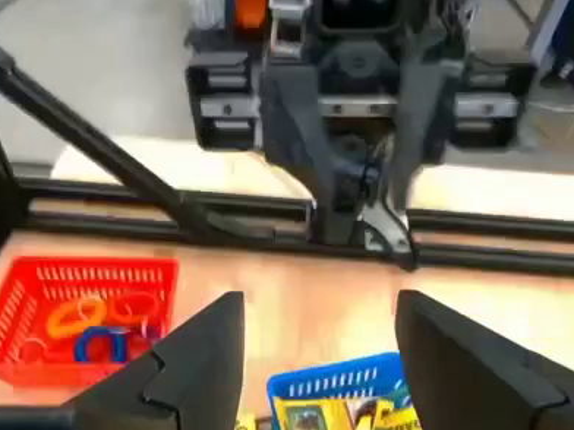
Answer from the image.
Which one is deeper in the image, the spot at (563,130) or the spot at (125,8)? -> spot at (125,8)
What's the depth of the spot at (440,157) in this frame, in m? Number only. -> 0.27
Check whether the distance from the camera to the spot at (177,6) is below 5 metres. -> yes
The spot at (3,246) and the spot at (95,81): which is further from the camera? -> spot at (95,81)
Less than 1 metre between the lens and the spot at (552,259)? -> yes
